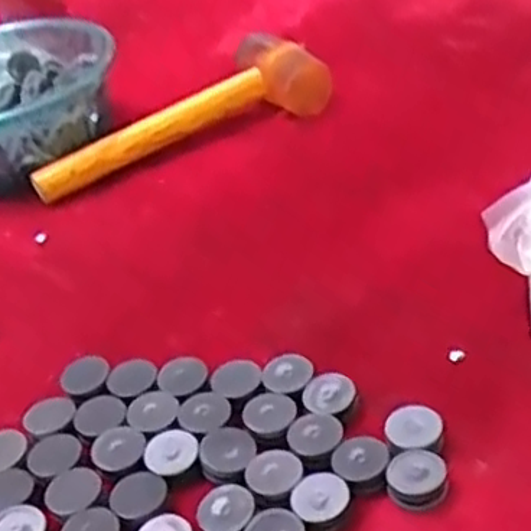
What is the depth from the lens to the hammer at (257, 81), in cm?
82.1
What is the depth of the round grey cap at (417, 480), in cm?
49.5
